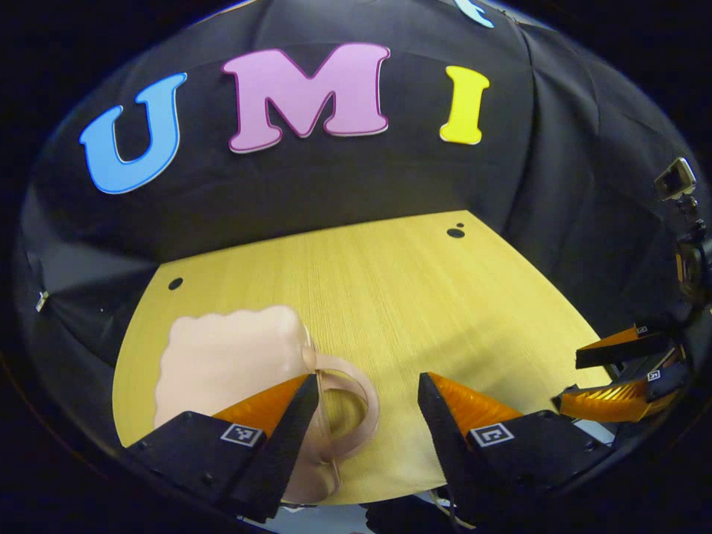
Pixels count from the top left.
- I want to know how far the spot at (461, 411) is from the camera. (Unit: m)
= 0.084
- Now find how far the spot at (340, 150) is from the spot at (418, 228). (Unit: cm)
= 33.1
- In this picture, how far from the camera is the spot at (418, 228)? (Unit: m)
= 0.666
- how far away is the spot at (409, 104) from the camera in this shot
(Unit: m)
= 0.428
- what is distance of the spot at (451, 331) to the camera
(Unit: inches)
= 15.1
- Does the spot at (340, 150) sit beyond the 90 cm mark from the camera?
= no
